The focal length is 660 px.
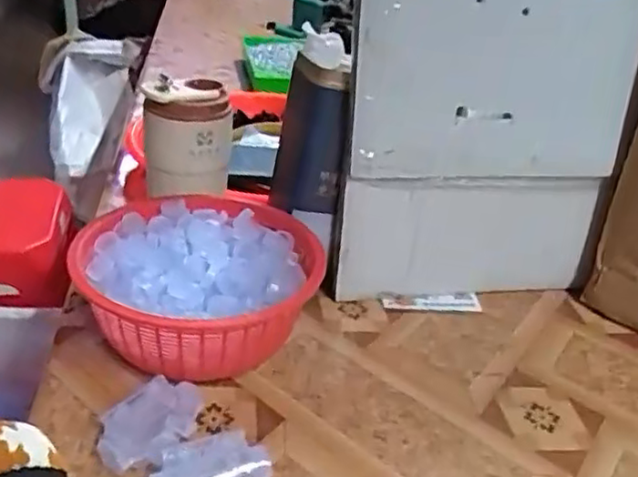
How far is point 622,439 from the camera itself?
477 mm

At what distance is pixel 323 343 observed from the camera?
0.55 metres

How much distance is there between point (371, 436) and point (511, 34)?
33.8 cm

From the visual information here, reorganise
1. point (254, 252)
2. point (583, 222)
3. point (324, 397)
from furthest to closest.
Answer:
point (583, 222) > point (254, 252) > point (324, 397)

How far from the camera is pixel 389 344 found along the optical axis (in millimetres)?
548

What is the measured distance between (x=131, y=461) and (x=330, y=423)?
0.14 meters

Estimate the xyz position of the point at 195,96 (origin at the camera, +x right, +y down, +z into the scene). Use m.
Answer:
(-0.107, -0.124, 0.576)

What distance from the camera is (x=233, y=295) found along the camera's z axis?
502 mm

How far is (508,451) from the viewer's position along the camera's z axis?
1.502 ft

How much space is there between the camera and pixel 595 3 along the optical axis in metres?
0.51

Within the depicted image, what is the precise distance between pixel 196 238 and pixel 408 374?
0.20 m

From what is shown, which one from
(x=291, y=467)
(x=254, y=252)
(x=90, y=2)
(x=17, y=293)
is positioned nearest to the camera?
(x=291, y=467)

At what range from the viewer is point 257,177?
0.72m

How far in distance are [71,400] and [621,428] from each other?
0.40 m

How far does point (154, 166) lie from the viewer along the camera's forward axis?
583 mm

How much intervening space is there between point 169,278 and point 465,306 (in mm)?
271

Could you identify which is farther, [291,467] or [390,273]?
[390,273]

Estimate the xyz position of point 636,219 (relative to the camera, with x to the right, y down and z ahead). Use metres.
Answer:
(0.256, -0.015, 0.535)

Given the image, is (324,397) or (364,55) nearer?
(324,397)

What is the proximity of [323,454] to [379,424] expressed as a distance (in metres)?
0.05

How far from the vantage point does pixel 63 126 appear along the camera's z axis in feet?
6.49

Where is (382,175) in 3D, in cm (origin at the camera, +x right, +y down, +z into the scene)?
(5.2, -5.2, 54.8)

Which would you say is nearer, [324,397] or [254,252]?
[324,397]
